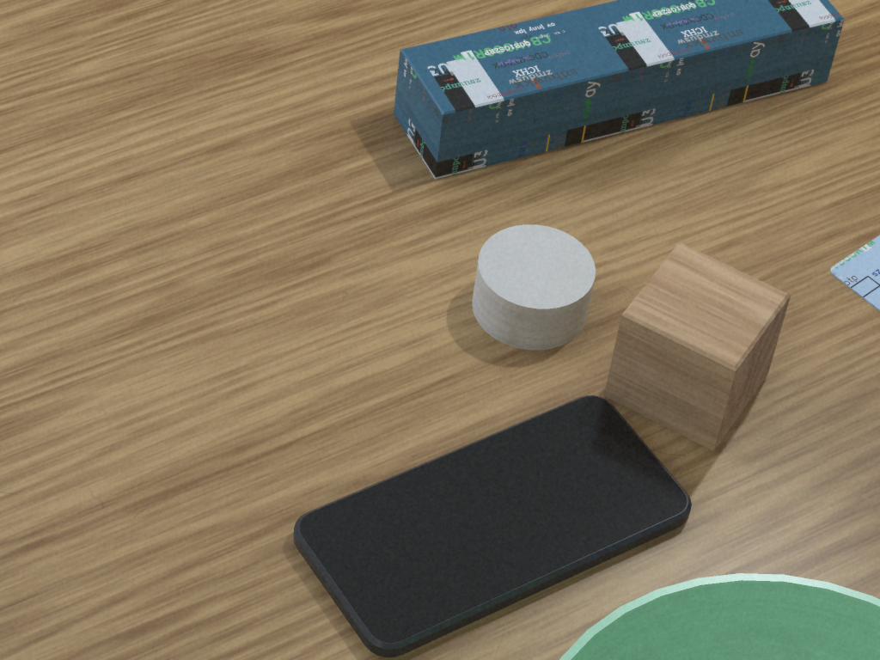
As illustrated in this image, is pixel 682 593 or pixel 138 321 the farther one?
pixel 138 321

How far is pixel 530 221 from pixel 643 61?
0.293 feet

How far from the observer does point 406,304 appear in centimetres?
97.1

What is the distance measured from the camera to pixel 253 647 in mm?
847

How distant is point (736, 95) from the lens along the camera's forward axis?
107.1 centimetres

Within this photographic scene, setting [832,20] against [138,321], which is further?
[832,20]

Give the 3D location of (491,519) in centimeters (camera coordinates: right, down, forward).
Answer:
(1.9, 7.2, 88.7)

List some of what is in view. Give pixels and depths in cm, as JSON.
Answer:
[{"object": "box", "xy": [603, 74], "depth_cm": 102.2}, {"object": "cube", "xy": [695, 345], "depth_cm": 90.1}]

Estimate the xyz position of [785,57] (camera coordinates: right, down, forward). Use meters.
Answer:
(0.157, -0.124, 1.066)

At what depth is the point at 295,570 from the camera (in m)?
0.873

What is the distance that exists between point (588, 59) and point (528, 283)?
12.9 cm

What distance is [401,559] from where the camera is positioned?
87.0cm

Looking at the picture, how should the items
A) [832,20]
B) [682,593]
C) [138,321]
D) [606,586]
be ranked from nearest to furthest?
[682,593], [606,586], [138,321], [832,20]

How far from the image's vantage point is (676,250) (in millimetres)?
936

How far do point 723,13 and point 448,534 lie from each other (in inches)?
12.19

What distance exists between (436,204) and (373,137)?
0.161ft

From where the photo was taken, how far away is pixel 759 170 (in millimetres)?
1047

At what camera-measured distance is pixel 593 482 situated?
90.4cm
